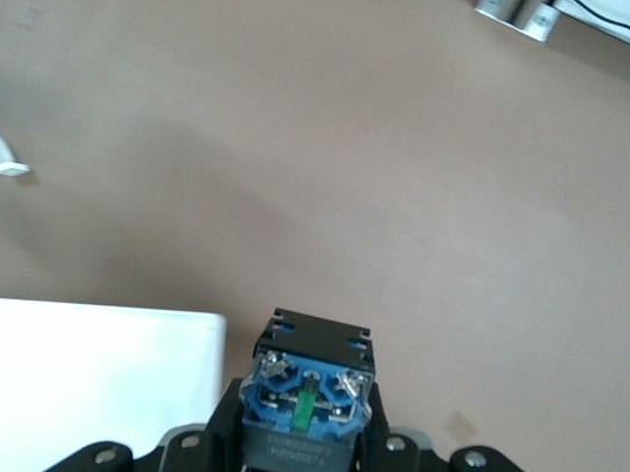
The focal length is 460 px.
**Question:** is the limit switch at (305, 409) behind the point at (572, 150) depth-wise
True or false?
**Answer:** false

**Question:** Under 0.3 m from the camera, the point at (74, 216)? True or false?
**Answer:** false

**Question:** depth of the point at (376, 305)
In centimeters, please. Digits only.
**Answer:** 49.0

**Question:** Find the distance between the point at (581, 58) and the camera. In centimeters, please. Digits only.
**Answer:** 49.1

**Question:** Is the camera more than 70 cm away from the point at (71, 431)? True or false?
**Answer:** false

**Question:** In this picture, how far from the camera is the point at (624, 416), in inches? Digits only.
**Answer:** 17.6

